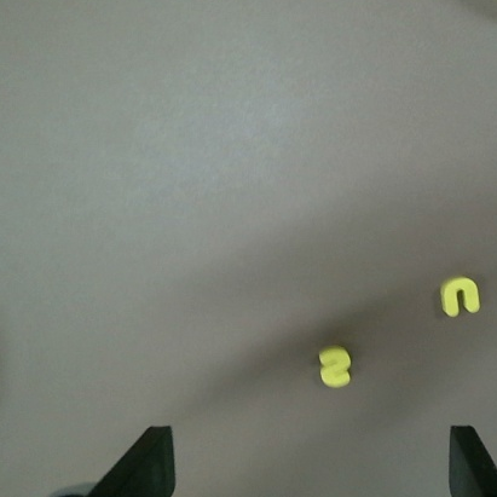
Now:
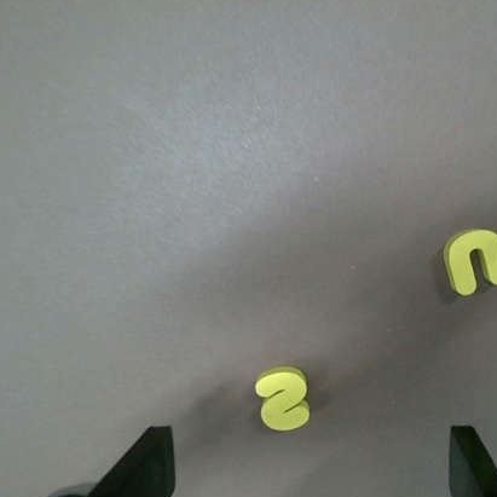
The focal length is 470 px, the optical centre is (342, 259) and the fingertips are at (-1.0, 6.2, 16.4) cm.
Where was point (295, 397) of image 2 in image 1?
[343, 365]
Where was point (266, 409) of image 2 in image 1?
[324, 371]
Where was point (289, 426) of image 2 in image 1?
[337, 384]
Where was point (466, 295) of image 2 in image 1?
[452, 316]
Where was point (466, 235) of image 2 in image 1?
[455, 280]
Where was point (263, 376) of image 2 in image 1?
[324, 351]
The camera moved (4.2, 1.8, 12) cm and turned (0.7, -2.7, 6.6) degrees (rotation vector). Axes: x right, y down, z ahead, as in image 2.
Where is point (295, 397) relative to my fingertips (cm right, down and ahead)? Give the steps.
Same point in image 1: (343, 365)
Lens distortion: small
Without the rotation = (343, 365) rotated by (-0.7, 2.7, -6.6) degrees = (378, 369)
Parallax in x = 378 - 295 = 83 px
Pixels from centre = 378 - 342 = 36 px
Depth = (focal length × move right - pixels from centre × move ahead) / parallax = (470 × 4.2 - 36 × 12) / 83 = (1974 - 432) / 83 = 1542 / 83 = 18.6 cm
Right of the camera = (x - centre x) × depth / focal length = (295 - 342) × 18.6 / 470 = -1.9 cm
Down from the camera = (y - centre y) × depth / focal length = (397 - 259) × 18.6 / 470 = 5.5 cm
Offset = (right, down, depth) - fingertips = (-1.9, 5.5, 18.6) - (-1.0, 6.2, 16.4) = (-0.9, -0.7, 2.2) cm
Between the fingers? no
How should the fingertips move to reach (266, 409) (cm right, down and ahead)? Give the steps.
Same point in image 1: (324, 371)
Lens distortion: small
Without the rotation = (324, 371) rotated by (-0.7, 2.7, -6.6) degrees = (359, 377)
Parallax in x = 359 - 266 = 93 px
Pixels from centre = 359 - 342 = 17 px
Depth = (focal length × move right - pixels from centre × move ahead) / parallax = (470 × 4.2 - 17 × 12) / 93 = (1974 - 204) / 93 = 1770 / 93 = 19.0 cm
Right of the camera = (x - centre x) × depth / focal length = (266 - 342) × 19.0 / 470 = -3.1 cm
Down from the camera = (y - centre y) × depth / focal length = (409 - 259) × 19.0 / 470 = 6.1 cm
Offset = (right, down, depth) - fingertips = (-3.1, 6.1, 19.0) - (-1.0, 6.2, 16.4) = (-2.1, -0.1, 2.6) cm
Between the fingers? no
